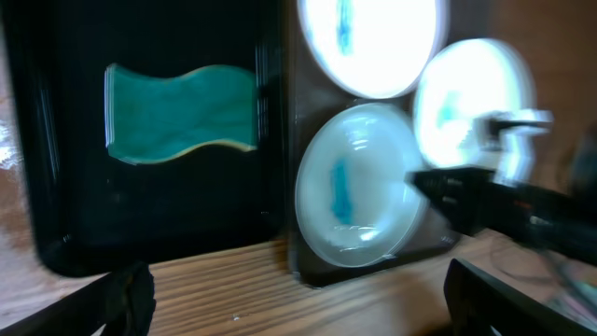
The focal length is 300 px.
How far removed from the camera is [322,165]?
336 millimetres

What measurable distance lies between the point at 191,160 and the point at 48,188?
0.105 m

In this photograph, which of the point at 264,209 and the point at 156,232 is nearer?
the point at 156,232

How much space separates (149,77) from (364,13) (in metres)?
0.233

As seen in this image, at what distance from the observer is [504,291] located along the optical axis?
7.1cm

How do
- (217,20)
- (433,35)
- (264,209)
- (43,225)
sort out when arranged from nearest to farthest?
1. (43,225)
2. (217,20)
3. (264,209)
4. (433,35)

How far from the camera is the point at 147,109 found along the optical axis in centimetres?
22.8

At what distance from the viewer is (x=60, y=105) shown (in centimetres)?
22.7

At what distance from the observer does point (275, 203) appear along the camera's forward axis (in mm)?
316

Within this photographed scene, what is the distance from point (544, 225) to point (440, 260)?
20.2 centimetres

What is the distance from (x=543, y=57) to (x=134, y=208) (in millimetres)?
640

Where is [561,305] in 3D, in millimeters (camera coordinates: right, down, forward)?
(570, 298, 653)

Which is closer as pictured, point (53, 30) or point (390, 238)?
point (53, 30)

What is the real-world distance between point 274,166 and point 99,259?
6.77 inches

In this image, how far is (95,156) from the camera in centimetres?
24.0

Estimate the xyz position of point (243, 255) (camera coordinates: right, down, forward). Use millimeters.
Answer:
(-57, 88, 309)

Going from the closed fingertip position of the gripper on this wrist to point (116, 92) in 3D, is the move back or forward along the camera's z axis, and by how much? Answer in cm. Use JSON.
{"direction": "forward", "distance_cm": 12.2}

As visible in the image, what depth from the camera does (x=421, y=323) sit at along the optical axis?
1.478 feet

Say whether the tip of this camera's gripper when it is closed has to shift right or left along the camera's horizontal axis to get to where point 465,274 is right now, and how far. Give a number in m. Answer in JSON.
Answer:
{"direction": "right", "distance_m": 0.048}

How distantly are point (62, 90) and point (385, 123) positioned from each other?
31.7 centimetres

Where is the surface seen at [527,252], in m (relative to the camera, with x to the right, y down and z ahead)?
(0.429, 0.157, 0.563)

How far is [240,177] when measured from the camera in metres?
0.294

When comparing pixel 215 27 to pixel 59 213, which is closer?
pixel 59 213

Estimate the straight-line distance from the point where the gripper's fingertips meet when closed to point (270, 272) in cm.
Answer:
24.5

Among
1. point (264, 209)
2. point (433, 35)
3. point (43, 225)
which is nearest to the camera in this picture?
point (43, 225)

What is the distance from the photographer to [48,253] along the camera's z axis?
0.210 meters

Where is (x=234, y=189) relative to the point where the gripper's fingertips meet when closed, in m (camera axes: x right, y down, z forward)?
(-0.062, -0.013, 0.198)
